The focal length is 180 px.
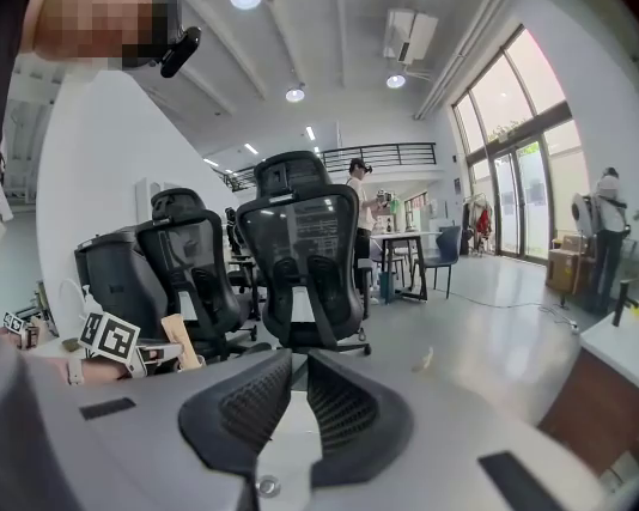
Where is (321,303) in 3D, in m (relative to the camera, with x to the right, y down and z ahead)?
(0.010, 0.205, 0.754)

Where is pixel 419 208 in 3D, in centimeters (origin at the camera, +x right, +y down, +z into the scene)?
(371.3, -173.1, 626.0)

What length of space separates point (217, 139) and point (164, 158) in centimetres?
406.2

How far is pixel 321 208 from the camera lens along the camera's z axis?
65.3cm

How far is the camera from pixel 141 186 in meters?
1.651

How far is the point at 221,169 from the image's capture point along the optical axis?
18.518 feet

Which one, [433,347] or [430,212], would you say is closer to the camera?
[433,347]

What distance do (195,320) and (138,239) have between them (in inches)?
20.74

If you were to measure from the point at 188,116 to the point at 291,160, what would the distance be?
23.562 feet

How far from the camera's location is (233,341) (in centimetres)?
112.8

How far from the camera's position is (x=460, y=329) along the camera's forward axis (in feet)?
4.181

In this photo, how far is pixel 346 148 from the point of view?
5.347m

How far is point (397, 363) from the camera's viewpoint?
1.013m

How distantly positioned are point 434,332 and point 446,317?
334 mm

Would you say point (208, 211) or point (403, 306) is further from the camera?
point (403, 306)

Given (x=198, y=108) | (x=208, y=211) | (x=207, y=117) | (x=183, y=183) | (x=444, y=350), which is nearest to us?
(x=208, y=211)

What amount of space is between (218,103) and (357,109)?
445.1 cm

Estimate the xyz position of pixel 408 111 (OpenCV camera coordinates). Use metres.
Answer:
(2.981, -4.631, 4.750)

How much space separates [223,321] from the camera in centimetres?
82.2

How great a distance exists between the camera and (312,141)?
539.6cm

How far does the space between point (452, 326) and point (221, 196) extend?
4.633 meters

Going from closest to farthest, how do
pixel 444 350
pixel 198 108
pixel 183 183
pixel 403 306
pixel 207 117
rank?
pixel 444 350
pixel 403 306
pixel 183 183
pixel 198 108
pixel 207 117

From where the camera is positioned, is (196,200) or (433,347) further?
(433,347)
